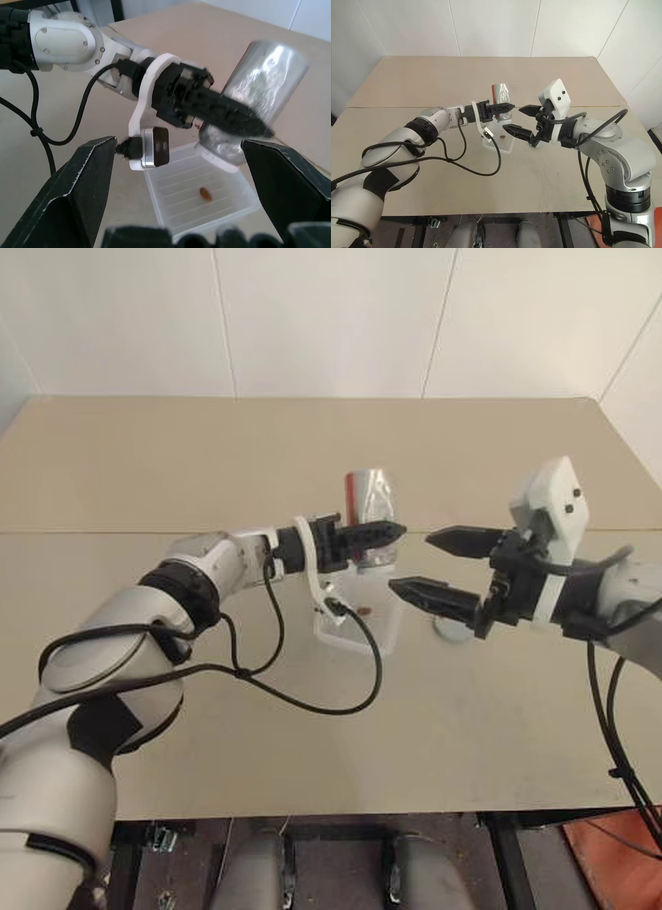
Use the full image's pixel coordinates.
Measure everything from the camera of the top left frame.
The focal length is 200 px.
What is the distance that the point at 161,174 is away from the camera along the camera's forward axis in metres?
0.28

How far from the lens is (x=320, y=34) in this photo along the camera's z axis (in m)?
0.54

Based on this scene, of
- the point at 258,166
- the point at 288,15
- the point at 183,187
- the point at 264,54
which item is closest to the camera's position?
the point at 258,166

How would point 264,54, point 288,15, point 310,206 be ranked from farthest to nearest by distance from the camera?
point 288,15
point 264,54
point 310,206

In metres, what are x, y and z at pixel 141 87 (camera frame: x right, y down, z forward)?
(-0.019, -0.033, 0.185)

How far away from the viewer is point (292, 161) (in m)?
0.07

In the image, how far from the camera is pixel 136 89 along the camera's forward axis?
0.21 m

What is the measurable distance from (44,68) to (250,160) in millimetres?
223

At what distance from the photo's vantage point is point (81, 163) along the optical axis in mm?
67

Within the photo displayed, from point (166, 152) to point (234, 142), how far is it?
7.1cm

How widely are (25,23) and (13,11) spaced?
1.6 cm

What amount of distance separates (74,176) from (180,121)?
0.433ft

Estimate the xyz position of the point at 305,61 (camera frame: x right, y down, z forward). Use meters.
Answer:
(0.111, -0.049, 0.158)

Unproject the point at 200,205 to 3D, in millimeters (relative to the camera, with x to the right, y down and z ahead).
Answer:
(46, 103, 254)

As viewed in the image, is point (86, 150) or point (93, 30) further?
point (93, 30)

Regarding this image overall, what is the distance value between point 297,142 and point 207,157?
213 millimetres

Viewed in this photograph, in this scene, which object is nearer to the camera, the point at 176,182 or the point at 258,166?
the point at 258,166

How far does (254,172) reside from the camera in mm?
92

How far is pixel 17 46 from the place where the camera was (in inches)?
7.71

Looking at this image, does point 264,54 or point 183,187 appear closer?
point 264,54

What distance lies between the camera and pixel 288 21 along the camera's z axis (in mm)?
593

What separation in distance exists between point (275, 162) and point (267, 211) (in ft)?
0.07

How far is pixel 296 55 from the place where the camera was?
0.519 feet
